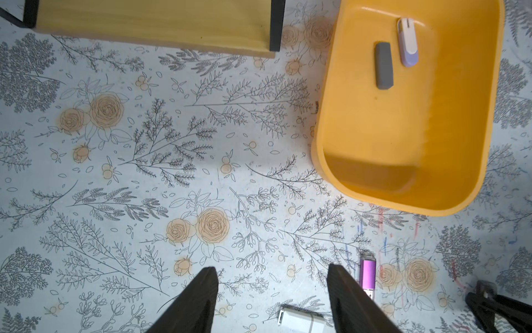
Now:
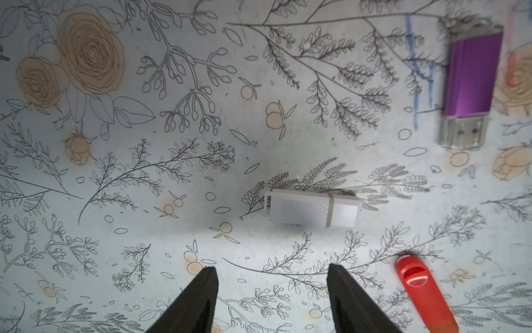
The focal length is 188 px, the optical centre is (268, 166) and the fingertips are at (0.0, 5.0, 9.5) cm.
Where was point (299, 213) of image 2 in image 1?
[296, 324]
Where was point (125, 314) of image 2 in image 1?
out of view
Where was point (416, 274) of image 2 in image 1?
out of view
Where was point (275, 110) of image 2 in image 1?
[292, 268]
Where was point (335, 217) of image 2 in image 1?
[313, 329]
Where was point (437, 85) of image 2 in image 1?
[356, 271]
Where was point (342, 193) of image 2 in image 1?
[317, 315]
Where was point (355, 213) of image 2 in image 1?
[322, 328]
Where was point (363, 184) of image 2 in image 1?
[327, 311]
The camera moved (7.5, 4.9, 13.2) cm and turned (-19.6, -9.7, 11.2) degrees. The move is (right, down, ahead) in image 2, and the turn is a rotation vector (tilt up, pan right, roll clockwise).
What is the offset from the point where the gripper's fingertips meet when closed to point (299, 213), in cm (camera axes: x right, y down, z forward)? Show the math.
In image 1: (296, 324)
Lens distortion: small
Without the rotation = (296, 324) rotated by (19.6, 9.7, -11.2) degrees = (342, 231)
Shift in x = 342 - 299 = 43 px
Pixels from centre = 342 - 268 = 74 px
Depth = (focal length · move right - pixels from centre · move ahead) / shift = (188 · 7.5 - 74 · 13.2) / 43 = (1410 - 976.8) / 43 = 433.2 / 43 = 10.1 cm
Right of the camera ≈ 1.7 cm
Down from the camera ≈ 2.3 cm
From the fingertips = (right, down, depth) - fingertips = (1.7, 2.3, 10.1) - (0.0, 5.0, 9.5) = (1.7, -2.7, 0.6) cm
Would the fingertips close on that exact spot? no
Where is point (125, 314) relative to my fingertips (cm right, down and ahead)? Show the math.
In image 1: out of view, so can't triangulate
Depth ≈ 15.4 cm
Right of the camera ≈ -11.8 cm
Down from the camera ≈ 11.4 cm
From the fingertips = (right, down, depth) - fingertips = (-11.8, 11.4, 15.4) - (0.0, 5.0, 9.5) = (-11.8, 6.4, 5.9) cm
Would the fingertips close on that exact spot? no
